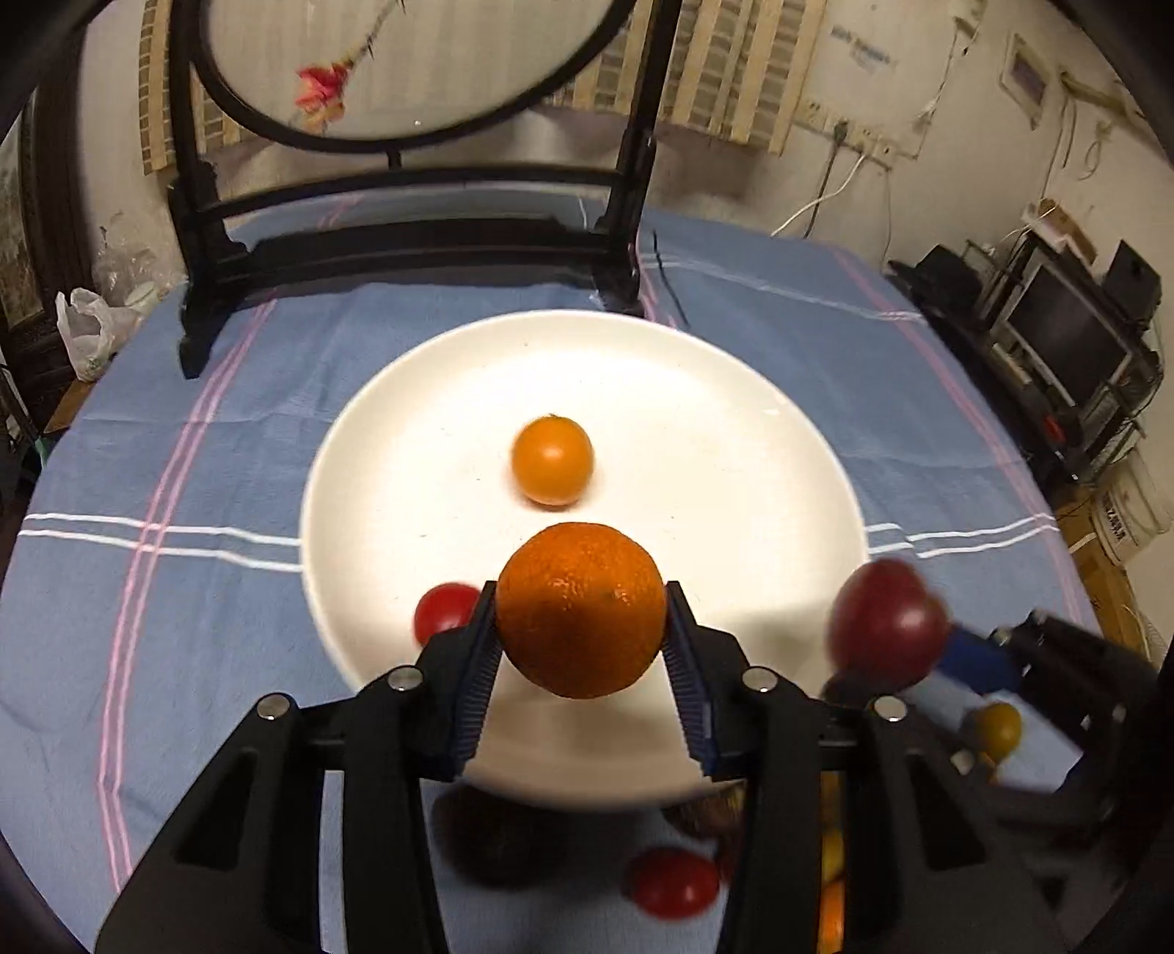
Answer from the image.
breadth of the small orange fruit	1.4 in
closer one (the white plate, the small orange fruit)	the small orange fruit
nearer item, the red tomato vs the framed round screen	the red tomato
